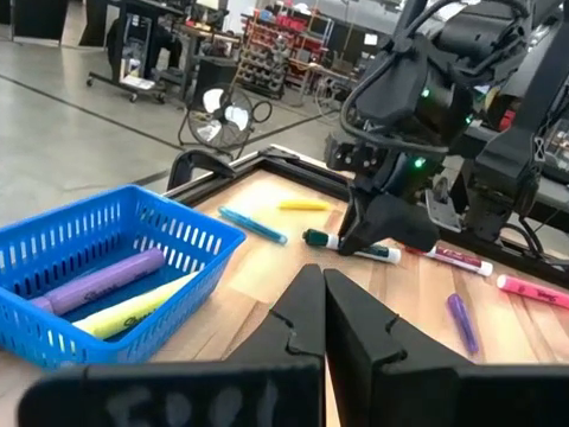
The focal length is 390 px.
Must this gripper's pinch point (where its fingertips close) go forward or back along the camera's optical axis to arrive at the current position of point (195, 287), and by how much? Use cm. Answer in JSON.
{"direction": "forward", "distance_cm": 12.5}

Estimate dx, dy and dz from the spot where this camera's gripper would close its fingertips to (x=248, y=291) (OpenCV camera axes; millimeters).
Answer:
(-43, 46, 218)

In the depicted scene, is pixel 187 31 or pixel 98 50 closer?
pixel 187 31

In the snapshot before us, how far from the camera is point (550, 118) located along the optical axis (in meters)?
0.503

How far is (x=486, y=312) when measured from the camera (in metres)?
0.410

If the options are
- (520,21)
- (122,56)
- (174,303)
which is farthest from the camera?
(122,56)

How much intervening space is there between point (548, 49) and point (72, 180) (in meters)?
2.125

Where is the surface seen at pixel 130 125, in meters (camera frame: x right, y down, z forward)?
(-1.222, -0.702, 3.072)

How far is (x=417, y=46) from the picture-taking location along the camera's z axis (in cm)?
30.5

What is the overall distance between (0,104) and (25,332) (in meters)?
3.210

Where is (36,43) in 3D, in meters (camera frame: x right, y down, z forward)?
(-2.851, -1.951, 4.428)

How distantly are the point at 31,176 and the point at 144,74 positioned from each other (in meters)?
2.298

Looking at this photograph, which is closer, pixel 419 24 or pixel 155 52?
pixel 419 24

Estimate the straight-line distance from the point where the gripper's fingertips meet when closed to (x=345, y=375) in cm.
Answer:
3.4

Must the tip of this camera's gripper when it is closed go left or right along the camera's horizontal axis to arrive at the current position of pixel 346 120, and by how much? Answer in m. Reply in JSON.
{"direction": "right", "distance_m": 0.043}

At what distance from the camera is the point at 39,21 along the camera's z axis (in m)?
4.146

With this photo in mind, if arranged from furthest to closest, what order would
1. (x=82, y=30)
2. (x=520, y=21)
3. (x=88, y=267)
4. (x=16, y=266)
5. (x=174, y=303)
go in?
(x=82, y=30), (x=520, y=21), (x=88, y=267), (x=16, y=266), (x=174, y=303)

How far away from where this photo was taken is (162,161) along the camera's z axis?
8.595ft

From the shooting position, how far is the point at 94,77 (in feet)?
13.037

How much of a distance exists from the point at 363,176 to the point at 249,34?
474.8 cm

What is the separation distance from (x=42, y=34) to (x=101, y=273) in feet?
16.669

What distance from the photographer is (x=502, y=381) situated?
35 mm

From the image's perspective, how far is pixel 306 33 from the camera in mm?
4656

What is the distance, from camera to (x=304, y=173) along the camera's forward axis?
0.612 m

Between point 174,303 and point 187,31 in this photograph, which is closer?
point 174,303

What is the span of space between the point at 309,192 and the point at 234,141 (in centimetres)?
261.0

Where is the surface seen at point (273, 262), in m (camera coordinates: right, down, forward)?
(-0.011, 0.049, 0.379)
